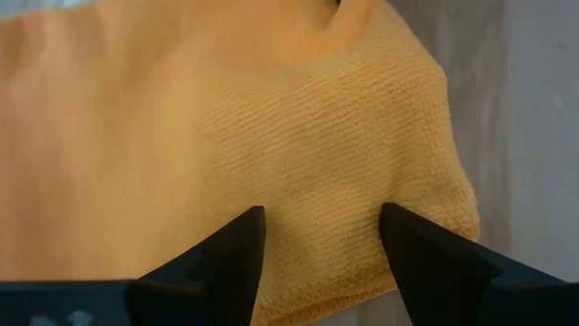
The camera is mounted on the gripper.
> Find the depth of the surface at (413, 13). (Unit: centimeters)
12.6 centimeters
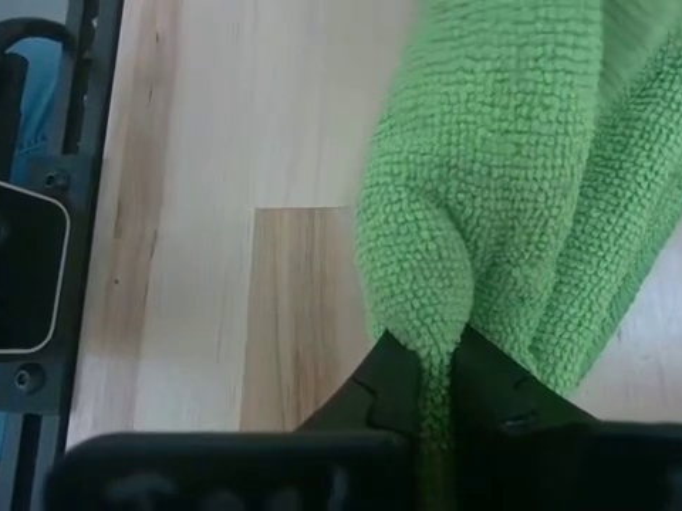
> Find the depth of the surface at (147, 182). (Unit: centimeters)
14.7 centimeters
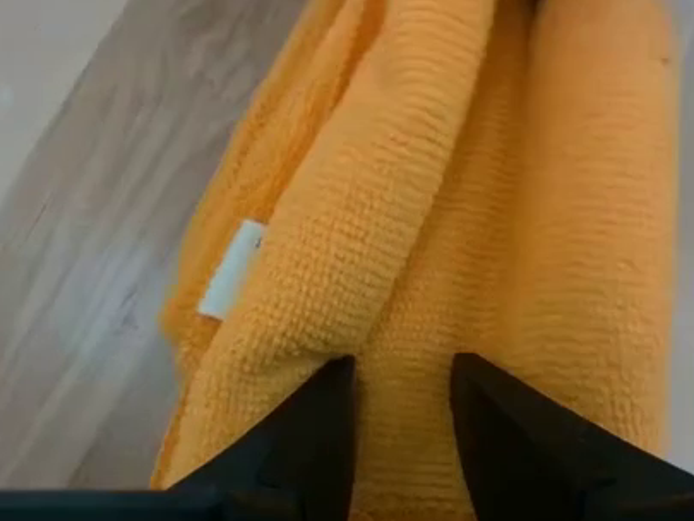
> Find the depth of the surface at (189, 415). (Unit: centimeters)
9.1 centimeters
